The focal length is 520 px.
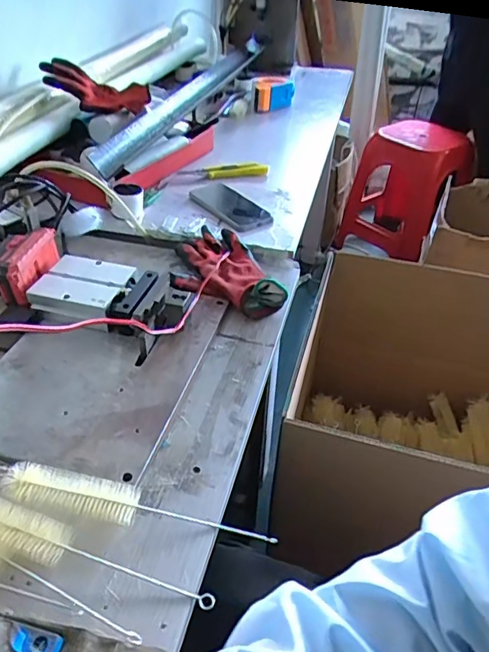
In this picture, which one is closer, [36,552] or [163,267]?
[36,552]

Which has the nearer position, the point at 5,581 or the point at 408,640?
the point at 408,640

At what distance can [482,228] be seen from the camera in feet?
6.023

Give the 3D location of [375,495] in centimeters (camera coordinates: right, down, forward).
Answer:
(16.3, 21.2, 64.7)

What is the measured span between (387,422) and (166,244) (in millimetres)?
535

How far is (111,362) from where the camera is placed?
2.020 feet

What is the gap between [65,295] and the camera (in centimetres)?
64.8

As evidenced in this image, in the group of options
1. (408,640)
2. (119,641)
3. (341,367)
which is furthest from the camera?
(341,367)

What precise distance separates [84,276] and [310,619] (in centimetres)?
51.7

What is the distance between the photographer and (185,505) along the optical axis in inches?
18.87

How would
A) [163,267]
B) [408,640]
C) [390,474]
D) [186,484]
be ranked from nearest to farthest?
[408,640]
[186,484]
[390,474]
[163,267]

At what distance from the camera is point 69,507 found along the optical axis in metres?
0.456

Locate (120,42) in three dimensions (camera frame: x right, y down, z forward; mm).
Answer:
(-308, -703, 1283)

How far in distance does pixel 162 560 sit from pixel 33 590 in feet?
0.341

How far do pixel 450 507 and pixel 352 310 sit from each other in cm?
68.3

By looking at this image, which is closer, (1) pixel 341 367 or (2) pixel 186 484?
(2) pixel 186 484

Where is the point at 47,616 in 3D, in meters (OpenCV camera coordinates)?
(-0.152, 0.225, 0.400)

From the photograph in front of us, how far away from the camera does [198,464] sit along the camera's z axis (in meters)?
0.520

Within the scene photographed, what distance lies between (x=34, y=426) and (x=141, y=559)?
18.9 centimetres

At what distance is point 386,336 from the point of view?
3.442 ft

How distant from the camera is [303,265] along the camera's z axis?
2130mm

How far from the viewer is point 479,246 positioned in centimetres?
142.3

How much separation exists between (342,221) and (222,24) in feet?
2.881
